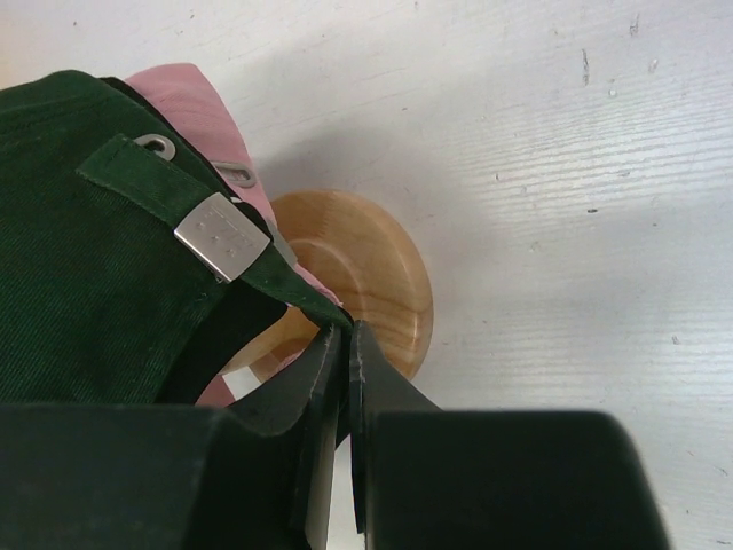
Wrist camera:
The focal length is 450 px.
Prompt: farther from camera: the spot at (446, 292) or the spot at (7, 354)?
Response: spot at (446, 292)

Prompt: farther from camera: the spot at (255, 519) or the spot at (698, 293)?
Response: spot at (698, 293)

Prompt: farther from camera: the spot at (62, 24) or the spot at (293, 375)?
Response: spot at (62, 24)

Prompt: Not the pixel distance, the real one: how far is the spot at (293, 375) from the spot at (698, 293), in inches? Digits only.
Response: 8.1

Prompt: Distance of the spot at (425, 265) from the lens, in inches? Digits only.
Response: 10.7

